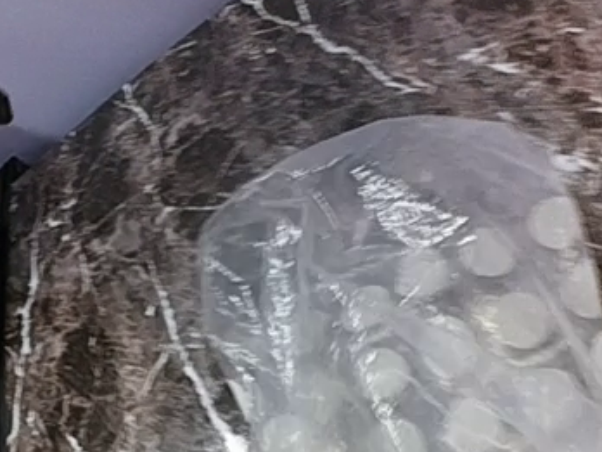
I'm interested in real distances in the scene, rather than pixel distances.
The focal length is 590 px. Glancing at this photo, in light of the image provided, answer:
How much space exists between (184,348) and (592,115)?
298 millimetres

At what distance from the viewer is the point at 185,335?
1.278ft

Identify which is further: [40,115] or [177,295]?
[40,115]

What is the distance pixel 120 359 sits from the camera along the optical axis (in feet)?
1.345

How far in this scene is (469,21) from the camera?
40.6cm

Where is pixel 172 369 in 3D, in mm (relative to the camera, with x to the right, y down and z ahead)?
(-85, 96, 381)

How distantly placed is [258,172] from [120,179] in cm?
16.5

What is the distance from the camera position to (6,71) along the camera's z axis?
0.601 metres

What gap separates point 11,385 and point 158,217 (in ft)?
0.658

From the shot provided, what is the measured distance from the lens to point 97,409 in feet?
1.298

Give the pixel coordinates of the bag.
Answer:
(447, 380)

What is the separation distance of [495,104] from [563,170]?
0.227 ft

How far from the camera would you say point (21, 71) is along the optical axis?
606 millimetres

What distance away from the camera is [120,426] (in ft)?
1.238

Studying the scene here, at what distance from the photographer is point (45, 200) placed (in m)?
0.589

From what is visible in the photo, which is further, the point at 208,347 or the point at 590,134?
the point at 208,347

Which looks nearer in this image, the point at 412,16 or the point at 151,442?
the point at 151,442

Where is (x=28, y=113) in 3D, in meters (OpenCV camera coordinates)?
(-0.321, -0.139, 0.647)
